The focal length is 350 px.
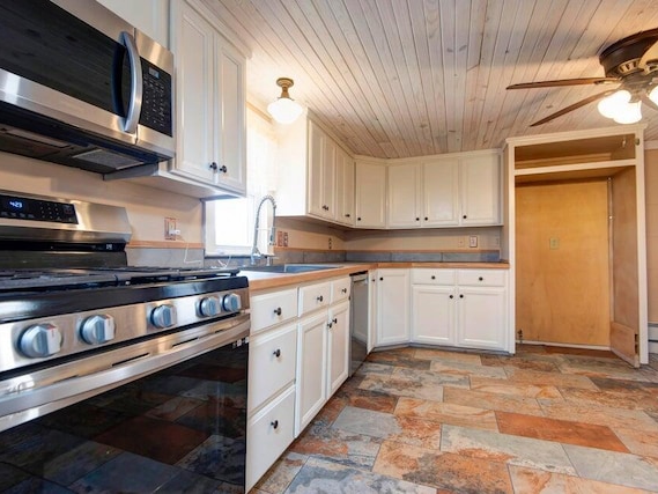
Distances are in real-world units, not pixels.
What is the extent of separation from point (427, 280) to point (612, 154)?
2.28 m

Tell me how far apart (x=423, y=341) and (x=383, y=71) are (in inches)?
103

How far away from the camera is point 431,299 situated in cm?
364

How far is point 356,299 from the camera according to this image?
2.78 meters

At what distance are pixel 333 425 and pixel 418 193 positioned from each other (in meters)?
2.82

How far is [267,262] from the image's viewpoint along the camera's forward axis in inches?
105

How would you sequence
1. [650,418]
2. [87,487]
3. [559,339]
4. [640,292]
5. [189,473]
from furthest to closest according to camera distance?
[559,339], [640,292], [650,418], [189,473], [87,487]

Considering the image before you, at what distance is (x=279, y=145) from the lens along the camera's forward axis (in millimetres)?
2909

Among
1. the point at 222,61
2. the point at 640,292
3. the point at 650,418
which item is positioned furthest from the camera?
the point at 640,292

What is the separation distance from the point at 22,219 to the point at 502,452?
2283mm

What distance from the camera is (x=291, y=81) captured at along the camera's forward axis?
2.32 m

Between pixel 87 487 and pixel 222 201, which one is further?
pixel 222 201

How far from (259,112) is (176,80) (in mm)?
1247

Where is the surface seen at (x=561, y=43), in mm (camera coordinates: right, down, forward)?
(1272, -1115, 1930)

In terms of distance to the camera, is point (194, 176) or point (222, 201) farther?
point (222, 201)

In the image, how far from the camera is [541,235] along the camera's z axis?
12.9 feet

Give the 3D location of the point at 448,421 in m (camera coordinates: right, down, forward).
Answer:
(0.71, 1.04, 2.10)

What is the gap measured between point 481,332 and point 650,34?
8.42 feet

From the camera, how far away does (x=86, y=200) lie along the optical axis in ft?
4.56

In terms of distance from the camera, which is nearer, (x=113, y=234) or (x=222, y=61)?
(x=113, y=234)

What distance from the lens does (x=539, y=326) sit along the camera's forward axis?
3.90m

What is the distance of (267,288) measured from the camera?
1451 millimetres

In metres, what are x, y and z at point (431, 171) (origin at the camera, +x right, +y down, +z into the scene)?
(1.18, -0.86, 4.04)
